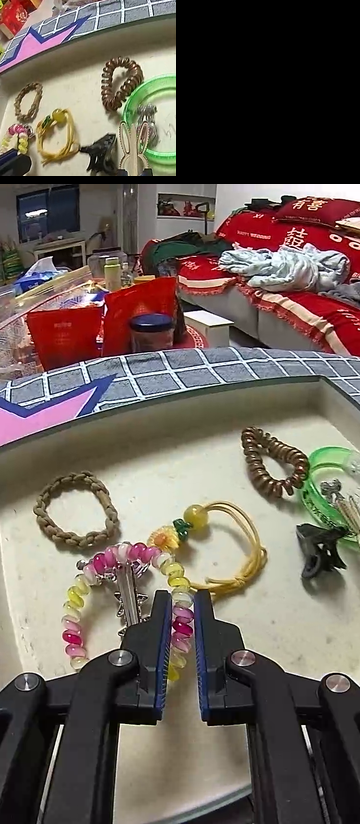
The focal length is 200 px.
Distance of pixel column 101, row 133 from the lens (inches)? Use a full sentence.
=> Measured from the camera, pixel column 101, row 133 is 6.6 in away.
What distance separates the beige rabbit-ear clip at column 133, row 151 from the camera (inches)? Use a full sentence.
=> The distance from the camera to the beige rabbit-ear clip at column 133, row 151 is 5.1 in.
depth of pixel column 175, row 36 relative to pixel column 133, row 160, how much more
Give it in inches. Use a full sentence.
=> In this image, pixel column 175, row 36 is behind pixel column 133, row 160 by roughly 2.5 in.
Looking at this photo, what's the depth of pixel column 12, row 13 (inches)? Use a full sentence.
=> Seen from the camera, pixel column 12, row 13 lies at a depth of 79.5 in.
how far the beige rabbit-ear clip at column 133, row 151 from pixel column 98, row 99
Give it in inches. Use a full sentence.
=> The beige rabbit-ear clip at column 133, row 151 and pixel column 98, row 99 sit about 3.0 in from each other.
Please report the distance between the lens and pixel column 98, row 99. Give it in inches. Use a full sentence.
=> Along the camera's viewing axis, pixel column 98, row 99 is 7.6 in out.
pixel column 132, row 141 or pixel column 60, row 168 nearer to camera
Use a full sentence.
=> Of pixel column 132, row 141 and pixel column 60, row 168, the shallower in depth is pixel column 132, row 141.
